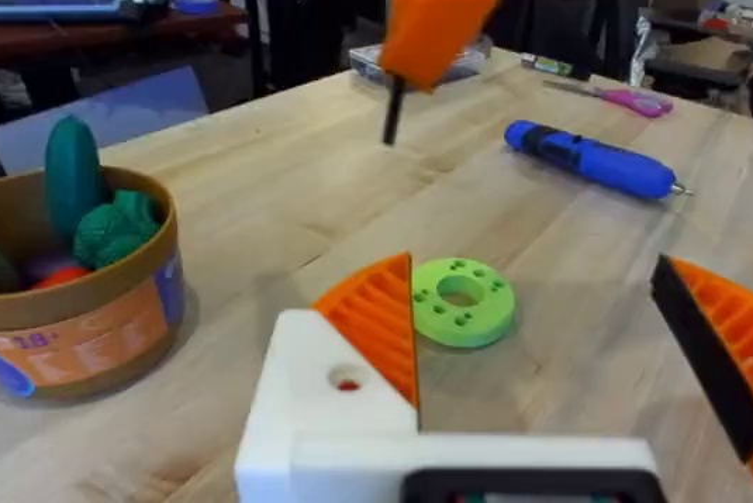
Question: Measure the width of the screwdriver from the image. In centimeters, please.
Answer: about 4 centimetres

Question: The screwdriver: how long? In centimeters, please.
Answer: about 23 centimetres

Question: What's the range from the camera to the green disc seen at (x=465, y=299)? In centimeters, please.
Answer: about 42 centimetres

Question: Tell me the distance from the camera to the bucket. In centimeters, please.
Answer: about 28 centimetres

